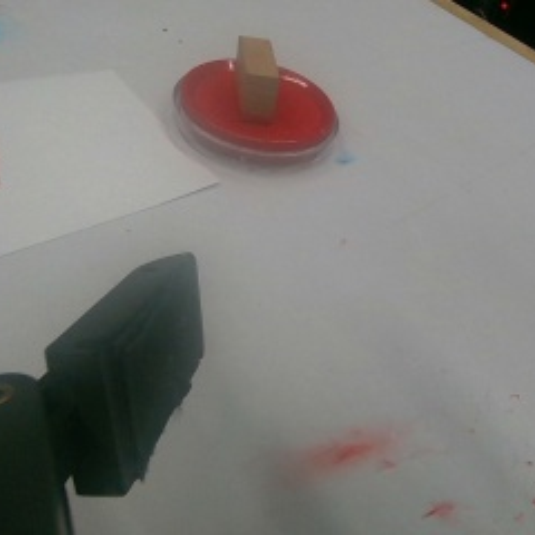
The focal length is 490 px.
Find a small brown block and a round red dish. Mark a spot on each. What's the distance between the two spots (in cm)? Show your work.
Small brown block: pixel (257, 70), depth ≈ 20.9 cm
Round red dish: pixel (290, 139), depth ≈ 22.2 cm
Offset across the image ≈ 3.0 cm
Depth offset = 22.2 - 20.9 = 1.3 cm
Total distance = √(offset across the image² + depth offset²) = √(3.0² + 1.3²) = 3.3 cm
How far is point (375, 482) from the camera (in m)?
0.143
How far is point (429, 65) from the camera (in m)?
0.361
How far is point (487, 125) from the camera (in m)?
0.319
